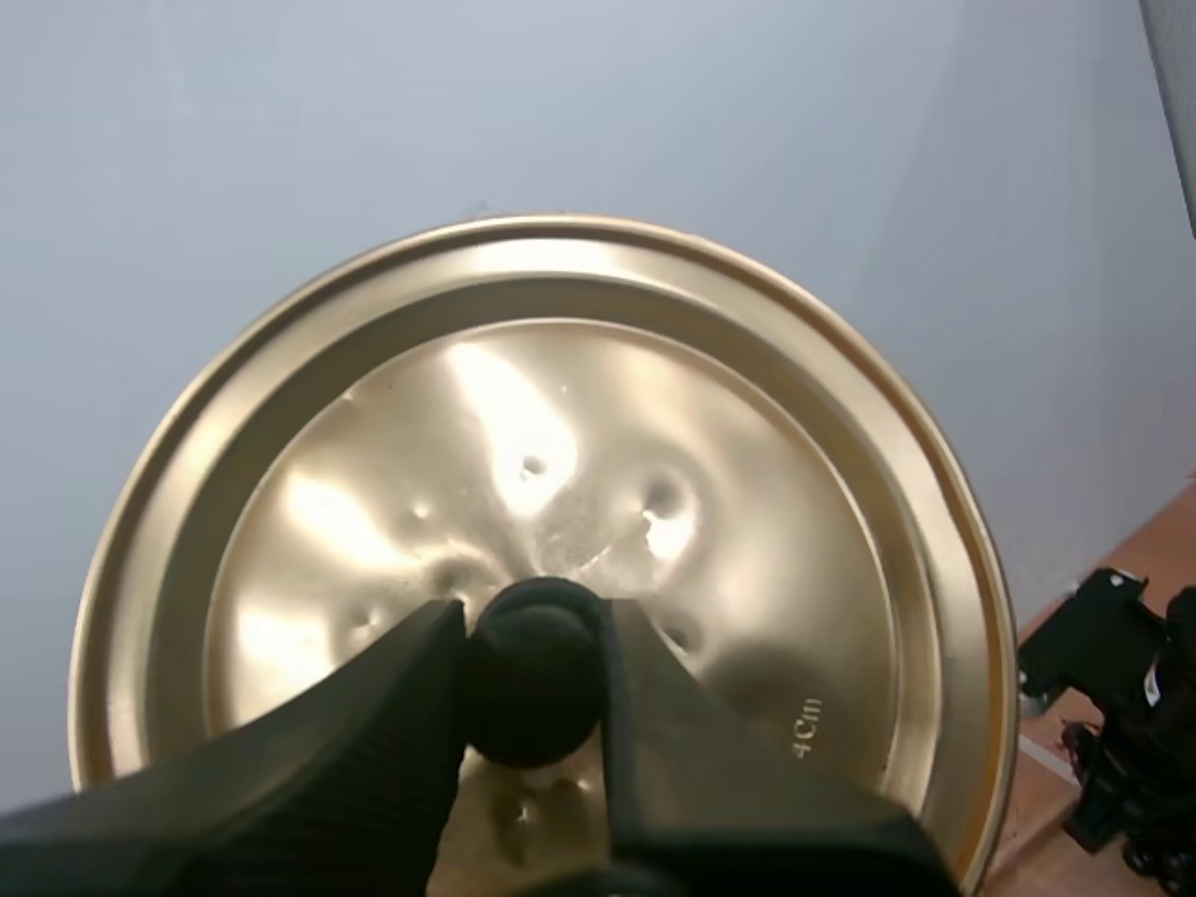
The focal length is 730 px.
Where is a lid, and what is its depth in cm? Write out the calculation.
Position in the image: (604, 402)
Edges: (132, 477), (1001, 578)
Span in pixels = sqrt((1001 - 132)^2 + (578 - 477)^2) = 875 px
Real span: about 16.4 cm
Distance from the camera = focal length * real span / span in pixels = 730 * 16.4 / 875 = 13.7 cm
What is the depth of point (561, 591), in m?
0.13
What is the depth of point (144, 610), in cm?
13.7
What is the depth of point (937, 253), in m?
0.55
